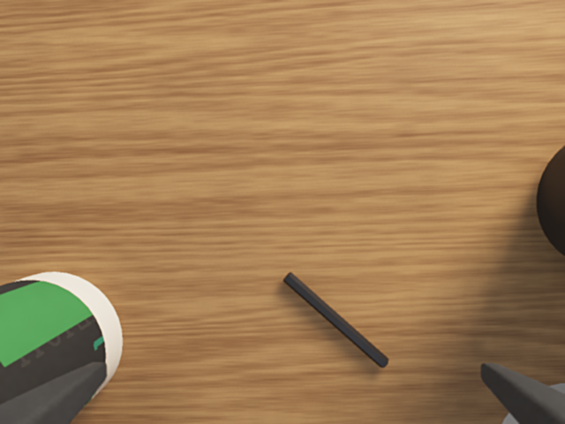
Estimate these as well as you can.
Estimate the distance from the camera to pixel (471, 334). I need it in cm. No need to be exact. 17 centimetres.
What distance is pixel (1, 117) from the camera at in cm? No need to be exact. 18 centimetres.
What's the depth of pixel (409, 222) in this frame in cm? No need to be exact. 17 centimetres.
Has pixel (553, 316) got more than 8 centimetres of space between it and the camera? Yep.
How far from pixel (470, 344) is pixel (553, 316) in cm? No need to be exact. 4 centimetres.
